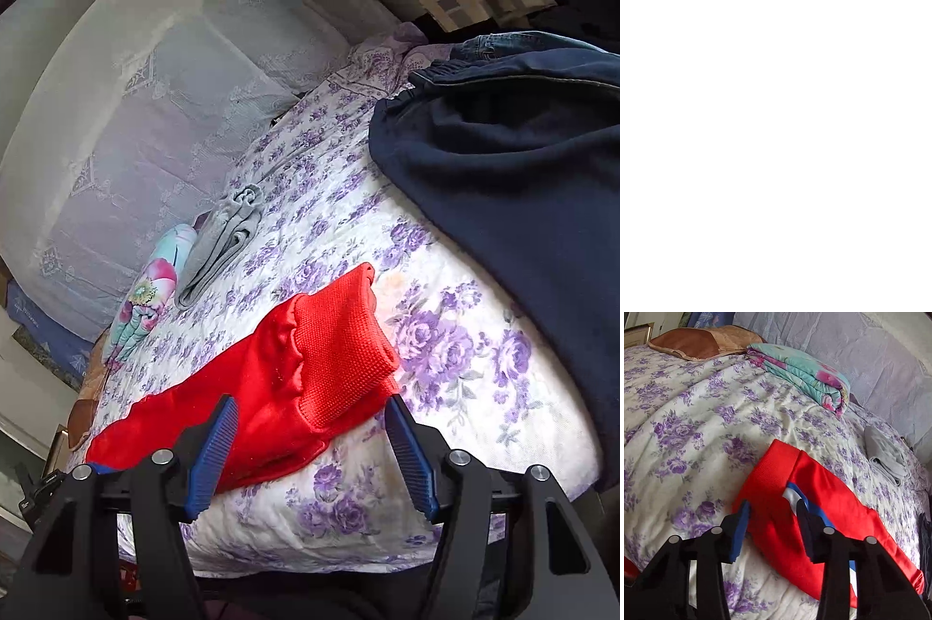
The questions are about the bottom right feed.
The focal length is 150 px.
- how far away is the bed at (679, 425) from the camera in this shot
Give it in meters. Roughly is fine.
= 0.15
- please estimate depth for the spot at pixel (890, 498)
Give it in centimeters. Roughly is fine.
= 36
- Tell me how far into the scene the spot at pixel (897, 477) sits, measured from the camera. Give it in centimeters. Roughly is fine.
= 42
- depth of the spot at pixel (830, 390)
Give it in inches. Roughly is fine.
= 17
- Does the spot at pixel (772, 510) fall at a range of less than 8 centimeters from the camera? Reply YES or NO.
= NO.
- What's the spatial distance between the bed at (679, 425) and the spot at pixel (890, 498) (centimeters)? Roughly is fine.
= 55
